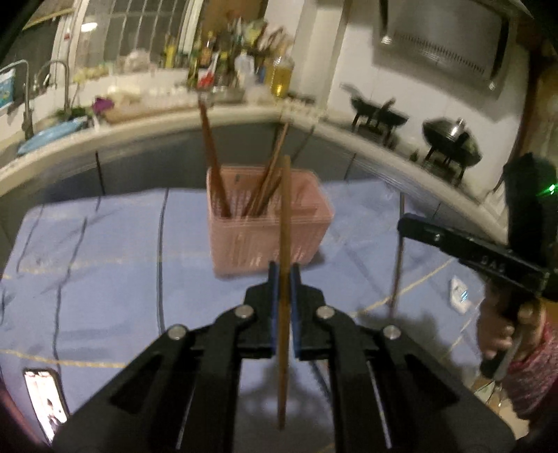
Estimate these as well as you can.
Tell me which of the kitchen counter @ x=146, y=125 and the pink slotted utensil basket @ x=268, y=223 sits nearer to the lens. the pink slotted utensil basket
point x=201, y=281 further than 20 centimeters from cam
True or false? true
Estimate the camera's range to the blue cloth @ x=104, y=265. 22.8 centimeters
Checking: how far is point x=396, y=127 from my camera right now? 82.6 centimeters
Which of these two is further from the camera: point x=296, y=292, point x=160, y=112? point x=160, y=112
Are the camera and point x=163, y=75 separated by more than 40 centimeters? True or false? true
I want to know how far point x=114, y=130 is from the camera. 39.8 centimeters
